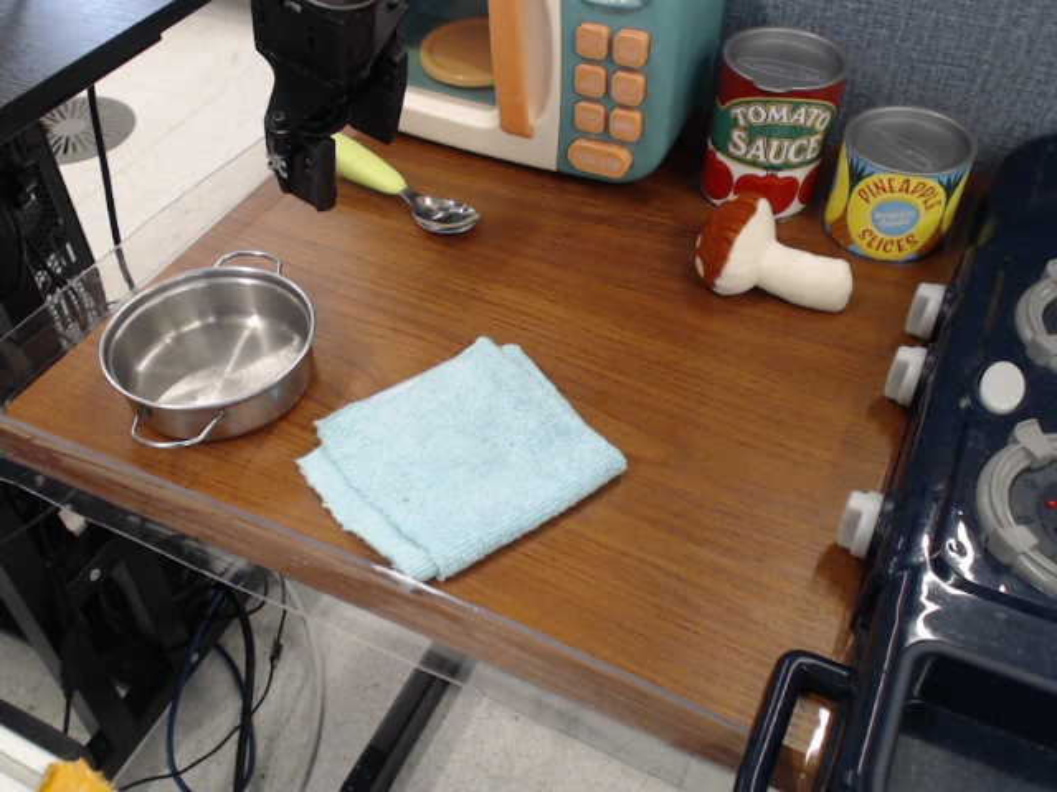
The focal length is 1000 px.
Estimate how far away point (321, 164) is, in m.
0.442
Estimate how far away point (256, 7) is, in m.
0.420
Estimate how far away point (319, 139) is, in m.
0.439
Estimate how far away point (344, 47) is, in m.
0.415
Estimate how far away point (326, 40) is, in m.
0.416
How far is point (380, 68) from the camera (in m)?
0.473
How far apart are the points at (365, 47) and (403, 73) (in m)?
0.049
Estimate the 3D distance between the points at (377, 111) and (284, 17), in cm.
8.6
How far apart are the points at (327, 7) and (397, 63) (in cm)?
7.8
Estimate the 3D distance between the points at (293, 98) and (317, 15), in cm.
4.2
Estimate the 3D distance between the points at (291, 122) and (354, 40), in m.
0.043
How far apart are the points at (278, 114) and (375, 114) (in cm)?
8.5
